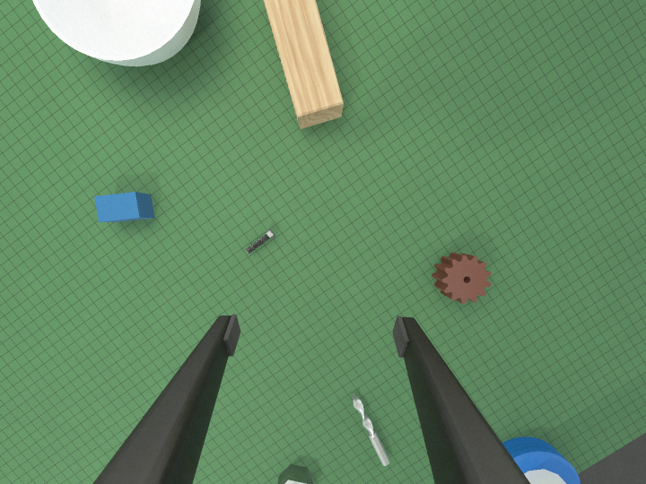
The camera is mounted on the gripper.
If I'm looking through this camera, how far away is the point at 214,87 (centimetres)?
24.1 cm.
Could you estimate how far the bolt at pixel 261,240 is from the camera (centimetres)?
24.5 cm.
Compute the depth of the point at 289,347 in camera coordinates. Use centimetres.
26.1 cm.
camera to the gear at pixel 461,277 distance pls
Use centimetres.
23.2 cm.
